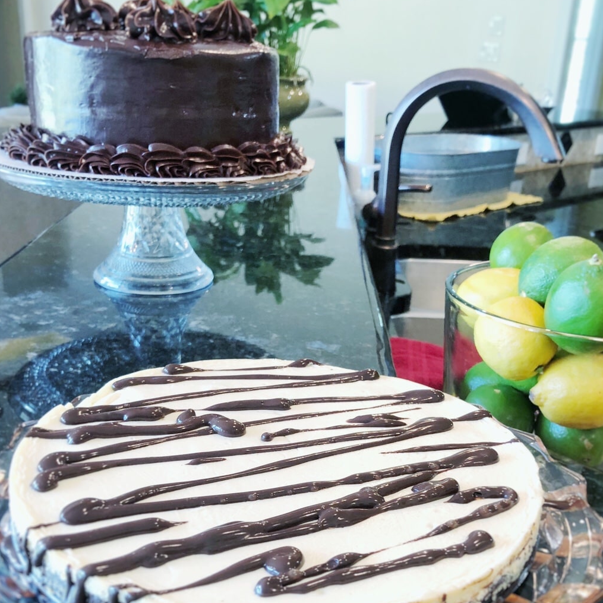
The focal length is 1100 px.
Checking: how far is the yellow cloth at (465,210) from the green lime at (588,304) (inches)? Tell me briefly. Roughly 38.8 inches.
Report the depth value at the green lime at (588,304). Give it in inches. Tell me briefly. 28.3 inches or so.
